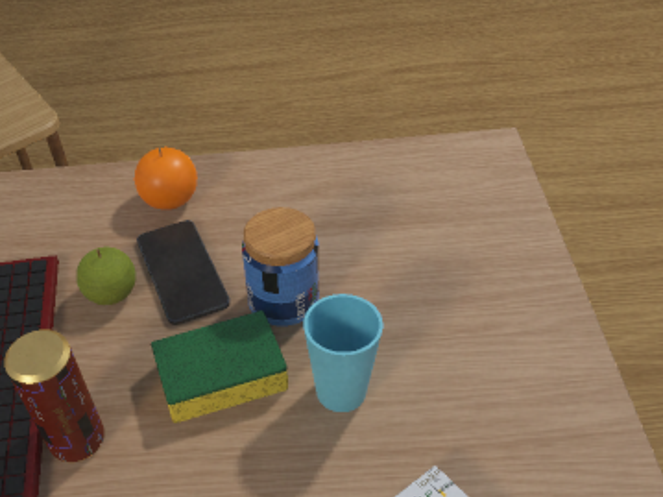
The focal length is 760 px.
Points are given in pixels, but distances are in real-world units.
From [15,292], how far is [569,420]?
55.9cm

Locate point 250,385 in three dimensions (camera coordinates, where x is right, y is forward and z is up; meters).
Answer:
(-0.073, 0.686, -0.125)

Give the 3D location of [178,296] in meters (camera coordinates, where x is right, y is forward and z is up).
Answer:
(-0.160, 0.786, -0.050)

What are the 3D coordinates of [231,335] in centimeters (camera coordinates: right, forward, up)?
(-9.4, 71.4, -8.2)

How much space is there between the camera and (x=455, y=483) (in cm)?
65.2

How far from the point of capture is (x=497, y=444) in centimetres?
67.9

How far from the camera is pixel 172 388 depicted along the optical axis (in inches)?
26.38

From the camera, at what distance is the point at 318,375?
0.665 meters

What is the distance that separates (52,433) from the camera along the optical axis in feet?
2.019

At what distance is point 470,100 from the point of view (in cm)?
241.4

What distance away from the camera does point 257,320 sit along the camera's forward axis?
0.727 meters

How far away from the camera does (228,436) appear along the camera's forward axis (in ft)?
2.225

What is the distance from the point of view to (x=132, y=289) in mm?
778
